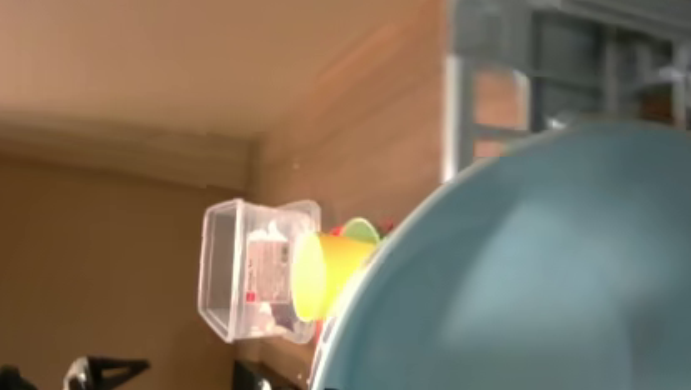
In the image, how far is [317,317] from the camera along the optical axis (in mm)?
436

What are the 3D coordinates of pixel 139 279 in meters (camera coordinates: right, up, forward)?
(-0.426, -0.173, 1.078)

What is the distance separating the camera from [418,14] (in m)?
0.50

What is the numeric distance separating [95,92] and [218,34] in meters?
0.35

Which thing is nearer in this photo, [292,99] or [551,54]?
[551,54]

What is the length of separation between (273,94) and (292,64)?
0.13m

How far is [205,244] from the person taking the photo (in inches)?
36.62

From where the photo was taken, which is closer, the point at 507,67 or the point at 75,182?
the point at 507,67

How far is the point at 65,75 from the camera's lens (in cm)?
78.0

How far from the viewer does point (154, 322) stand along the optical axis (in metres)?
1.07

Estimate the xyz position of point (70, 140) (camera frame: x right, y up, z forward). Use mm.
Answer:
(-568, 112, 1080)

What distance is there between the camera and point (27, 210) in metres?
1.03

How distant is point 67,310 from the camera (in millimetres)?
1026

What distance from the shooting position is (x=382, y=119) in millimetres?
546

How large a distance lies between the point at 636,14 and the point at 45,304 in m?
1.10

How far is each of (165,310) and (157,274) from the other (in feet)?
0.26

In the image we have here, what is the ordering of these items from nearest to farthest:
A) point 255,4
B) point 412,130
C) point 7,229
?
1. point 412,130
2. point 255,4
3. point 7,229

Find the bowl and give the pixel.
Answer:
(580,332)
